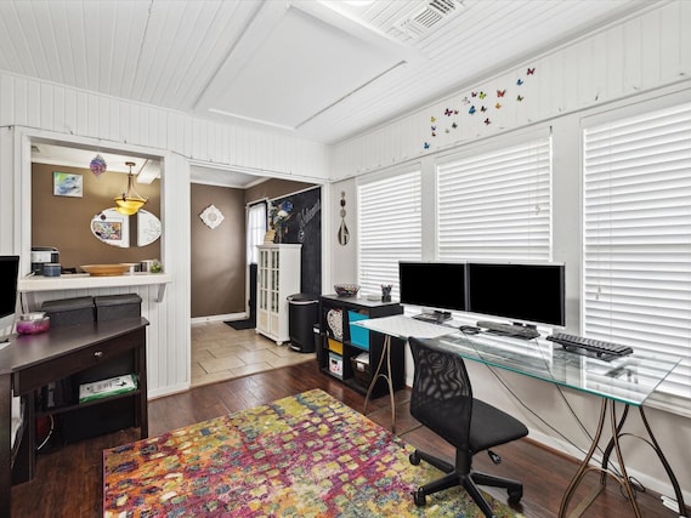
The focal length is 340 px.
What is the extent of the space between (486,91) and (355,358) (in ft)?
8.55

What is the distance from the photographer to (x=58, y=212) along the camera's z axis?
473 centimetres

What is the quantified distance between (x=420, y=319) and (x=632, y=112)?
188cm

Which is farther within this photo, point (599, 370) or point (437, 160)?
point (437, 160)

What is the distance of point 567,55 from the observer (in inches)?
87.3

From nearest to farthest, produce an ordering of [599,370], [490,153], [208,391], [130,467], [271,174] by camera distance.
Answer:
[599,370] → [130,467] → [490,153] → [208,391] → [271,174]

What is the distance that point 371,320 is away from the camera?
9.24 feet

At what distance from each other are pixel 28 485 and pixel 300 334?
2887 millimetres

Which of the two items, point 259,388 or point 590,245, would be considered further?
point 259,388

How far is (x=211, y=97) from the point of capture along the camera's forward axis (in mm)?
2893

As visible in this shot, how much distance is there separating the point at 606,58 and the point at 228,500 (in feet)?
10.9

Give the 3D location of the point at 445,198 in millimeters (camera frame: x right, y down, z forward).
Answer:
(871, -536, 3016)

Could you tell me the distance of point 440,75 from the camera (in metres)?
2.61

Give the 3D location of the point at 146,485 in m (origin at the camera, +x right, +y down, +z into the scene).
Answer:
(-1.13, 1.29, 1.87)

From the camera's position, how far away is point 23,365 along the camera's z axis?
148 cm

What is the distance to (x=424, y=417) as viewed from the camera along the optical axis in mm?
1856

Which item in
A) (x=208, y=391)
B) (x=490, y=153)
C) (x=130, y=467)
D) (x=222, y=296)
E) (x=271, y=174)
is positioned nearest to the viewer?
(x=130, y=467)

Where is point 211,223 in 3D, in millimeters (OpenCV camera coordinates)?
(-2571, -675, 6371)

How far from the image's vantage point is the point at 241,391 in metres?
3.21

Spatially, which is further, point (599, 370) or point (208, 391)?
point (208, 391)

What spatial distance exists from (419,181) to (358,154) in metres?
0.98

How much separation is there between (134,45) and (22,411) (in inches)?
100

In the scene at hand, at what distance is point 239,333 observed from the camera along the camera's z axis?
5.45m
